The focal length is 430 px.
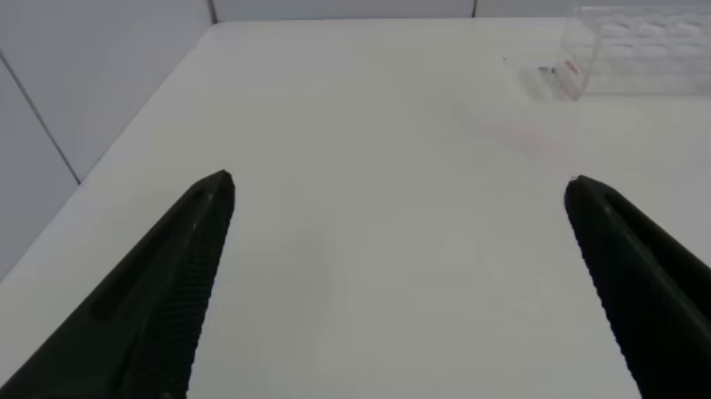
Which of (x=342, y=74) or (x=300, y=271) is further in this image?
(x=342, y=74)

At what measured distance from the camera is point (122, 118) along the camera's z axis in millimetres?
430

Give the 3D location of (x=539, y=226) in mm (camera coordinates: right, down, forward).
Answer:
(137, 20, 321)

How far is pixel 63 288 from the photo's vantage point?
293mm

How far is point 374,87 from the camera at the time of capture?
1.584 ft

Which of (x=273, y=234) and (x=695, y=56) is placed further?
(x=695, y=56)

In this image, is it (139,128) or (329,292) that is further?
(139,128)

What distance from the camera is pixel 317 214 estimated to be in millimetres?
337

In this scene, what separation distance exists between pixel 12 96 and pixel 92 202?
9.5 cm

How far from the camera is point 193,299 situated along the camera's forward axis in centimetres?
8.7

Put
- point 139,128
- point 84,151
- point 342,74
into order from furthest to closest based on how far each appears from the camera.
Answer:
point 342,74 > point 139,128 > point 84,151

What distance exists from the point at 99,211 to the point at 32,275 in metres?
0.067

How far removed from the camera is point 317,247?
312mm

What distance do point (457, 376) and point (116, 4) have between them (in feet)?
1.461

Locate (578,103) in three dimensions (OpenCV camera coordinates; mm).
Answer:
(232, -100, 446)

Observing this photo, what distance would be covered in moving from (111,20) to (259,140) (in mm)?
181

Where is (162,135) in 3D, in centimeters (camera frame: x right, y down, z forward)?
(-19.0, -6.3, 42.6)

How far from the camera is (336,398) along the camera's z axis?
0.233 metres

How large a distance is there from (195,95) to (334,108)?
0.160 metres

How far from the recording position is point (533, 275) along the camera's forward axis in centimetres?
28.9

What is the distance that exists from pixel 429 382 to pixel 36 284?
10.63 inches

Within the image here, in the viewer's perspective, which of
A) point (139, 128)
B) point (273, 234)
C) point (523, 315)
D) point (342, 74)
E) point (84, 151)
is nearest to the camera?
point (523, 315)

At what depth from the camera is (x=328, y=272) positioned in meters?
0.296
